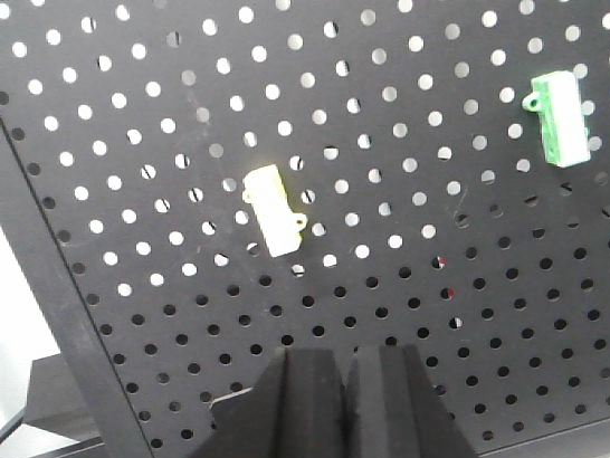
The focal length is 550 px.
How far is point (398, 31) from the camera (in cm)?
22.9
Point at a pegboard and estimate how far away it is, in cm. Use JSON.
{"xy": [369, 269], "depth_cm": 25.4}
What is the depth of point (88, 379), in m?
0.27
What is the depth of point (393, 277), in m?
0.26
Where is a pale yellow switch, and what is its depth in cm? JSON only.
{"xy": [276, 208], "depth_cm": 23.0}
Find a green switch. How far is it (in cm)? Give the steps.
Position in the image: (559, 117)
Opposite edges: (546, 74), (565, 167)
Apparent size = sqrt((565 - 546)^2 + (167 - 74)^2) = 95 px
Physical size ≈ 3.8 cm
Distance = focal length * physical size / apparent size = 550 * 3.8 / 95 = 22.0 cm
